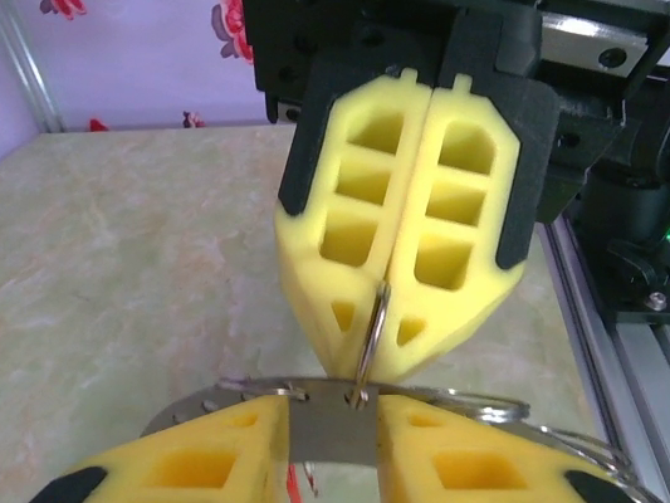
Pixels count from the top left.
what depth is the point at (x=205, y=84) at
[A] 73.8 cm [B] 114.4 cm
A

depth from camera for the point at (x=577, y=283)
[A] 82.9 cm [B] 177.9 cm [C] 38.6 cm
C

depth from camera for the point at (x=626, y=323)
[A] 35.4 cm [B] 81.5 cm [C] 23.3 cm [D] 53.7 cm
A

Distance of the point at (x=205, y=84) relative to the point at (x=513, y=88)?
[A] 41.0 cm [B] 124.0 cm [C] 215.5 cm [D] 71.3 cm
D

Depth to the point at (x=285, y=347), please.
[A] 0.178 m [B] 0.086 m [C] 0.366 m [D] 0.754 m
C

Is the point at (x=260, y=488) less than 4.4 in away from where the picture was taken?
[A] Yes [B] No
A

